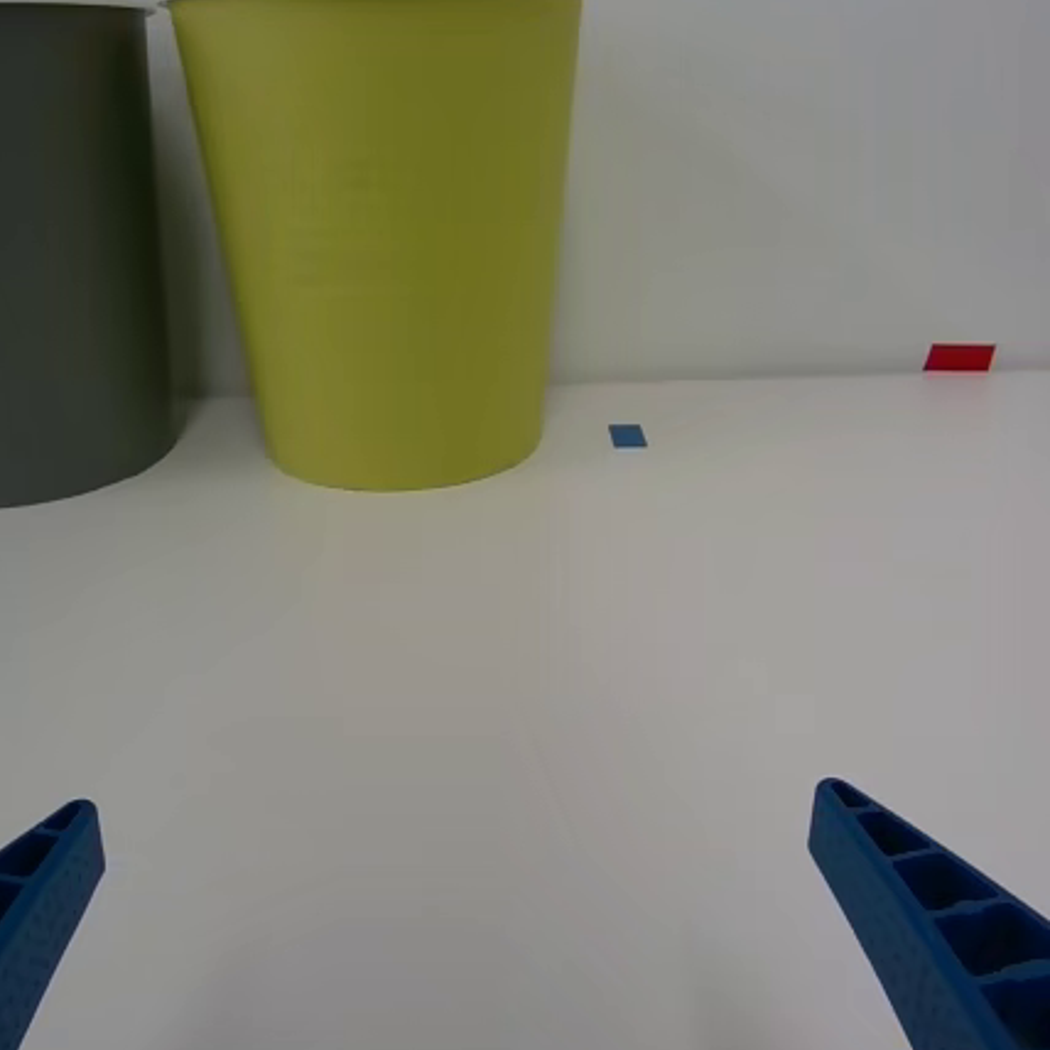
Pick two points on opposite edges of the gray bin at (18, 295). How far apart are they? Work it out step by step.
Physical span: about 23.1 cm
Opposite edges: (23, 3), (23, 501)
Span in the image = 501 - 3 = 498 px
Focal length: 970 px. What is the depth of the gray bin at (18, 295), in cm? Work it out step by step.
Depth = focal length * physical span / span in the image = 970 * 23.1 / 498 = 45.0 cm
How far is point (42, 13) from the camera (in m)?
0.41
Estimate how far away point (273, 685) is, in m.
0.35
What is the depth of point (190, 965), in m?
0.24
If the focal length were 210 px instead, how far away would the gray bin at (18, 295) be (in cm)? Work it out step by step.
Depth = focal length * physical span / span in the image = 210 * 23.1 / 498 = 9.7 cm
